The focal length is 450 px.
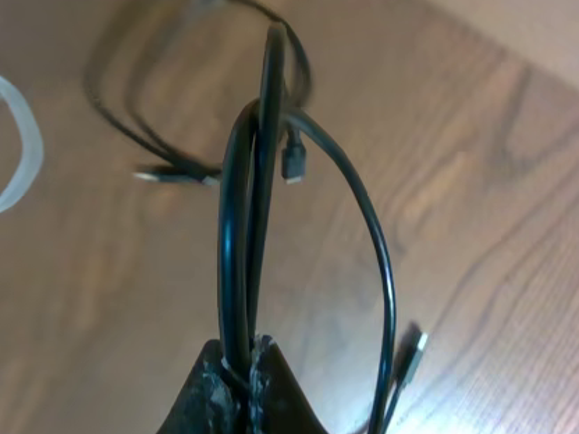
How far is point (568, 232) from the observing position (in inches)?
15.39

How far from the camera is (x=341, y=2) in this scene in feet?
1.28

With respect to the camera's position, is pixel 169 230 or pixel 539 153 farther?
pixel 539 153

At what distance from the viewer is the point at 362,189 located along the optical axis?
0.38m

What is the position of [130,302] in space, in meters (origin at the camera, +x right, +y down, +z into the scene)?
(-0.129, 0.069, 0.350)

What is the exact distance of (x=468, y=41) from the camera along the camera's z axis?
1.301ft

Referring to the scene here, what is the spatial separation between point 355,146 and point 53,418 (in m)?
0.33

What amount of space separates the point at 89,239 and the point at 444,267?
28.7 centimetres

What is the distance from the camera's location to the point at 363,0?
391mm

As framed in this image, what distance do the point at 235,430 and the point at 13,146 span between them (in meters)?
0.38

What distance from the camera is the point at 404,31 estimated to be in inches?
15.45

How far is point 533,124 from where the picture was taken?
0.40m

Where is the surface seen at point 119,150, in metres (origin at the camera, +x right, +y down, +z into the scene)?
(-0.141, -0.055, 0.360)

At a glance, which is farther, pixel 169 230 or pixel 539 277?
pixel 539 277

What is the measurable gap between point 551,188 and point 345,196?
16.6 centimetres

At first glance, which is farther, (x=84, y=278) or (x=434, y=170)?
(x=434, y=170)

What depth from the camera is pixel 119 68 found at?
14.40 inches

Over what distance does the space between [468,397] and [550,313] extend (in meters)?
0.09

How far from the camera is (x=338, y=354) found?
0.36 metres

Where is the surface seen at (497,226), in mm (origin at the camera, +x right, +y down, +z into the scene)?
(165, 7, 386)

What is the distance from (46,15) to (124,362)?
0.30m
